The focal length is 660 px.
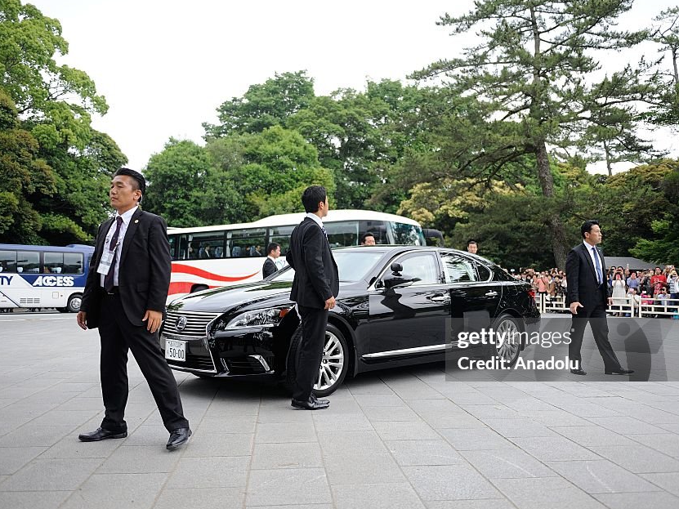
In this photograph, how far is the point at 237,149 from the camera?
49.7 meters

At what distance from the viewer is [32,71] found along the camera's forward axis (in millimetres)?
35818

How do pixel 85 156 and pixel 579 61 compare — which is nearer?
pixel 579 61

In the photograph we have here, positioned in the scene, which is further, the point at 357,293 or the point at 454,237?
the point at 454,237

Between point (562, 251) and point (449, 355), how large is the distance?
2293 cm

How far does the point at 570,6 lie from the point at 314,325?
2524cm

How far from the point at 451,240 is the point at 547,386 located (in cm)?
2618

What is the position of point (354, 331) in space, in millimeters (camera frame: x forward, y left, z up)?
(6734, -152, -785)

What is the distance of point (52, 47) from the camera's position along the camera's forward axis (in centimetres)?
3661

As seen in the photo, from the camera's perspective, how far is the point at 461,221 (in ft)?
148

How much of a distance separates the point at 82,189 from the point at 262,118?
27567mm

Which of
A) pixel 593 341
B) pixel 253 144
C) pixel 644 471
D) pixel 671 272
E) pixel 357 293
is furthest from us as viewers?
pixel 253 144

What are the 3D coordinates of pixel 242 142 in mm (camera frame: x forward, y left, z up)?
(52349, 7648, 8824)

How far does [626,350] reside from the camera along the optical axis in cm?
1020

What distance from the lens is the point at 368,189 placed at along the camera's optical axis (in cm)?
5075

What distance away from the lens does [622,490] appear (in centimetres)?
366

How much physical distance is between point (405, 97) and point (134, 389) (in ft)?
168

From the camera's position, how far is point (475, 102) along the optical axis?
27799 mm

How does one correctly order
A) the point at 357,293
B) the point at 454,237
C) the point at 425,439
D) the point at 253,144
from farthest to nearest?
the point at 253,144 → the point at 454,237 → the point at 357,293 → the point at 425,439

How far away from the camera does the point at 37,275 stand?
2721 centimetres

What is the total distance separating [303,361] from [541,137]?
76.2 ft

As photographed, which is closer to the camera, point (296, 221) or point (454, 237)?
point (296, 221)

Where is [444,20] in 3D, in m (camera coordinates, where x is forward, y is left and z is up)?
(28.28, -4.54, 10.06)
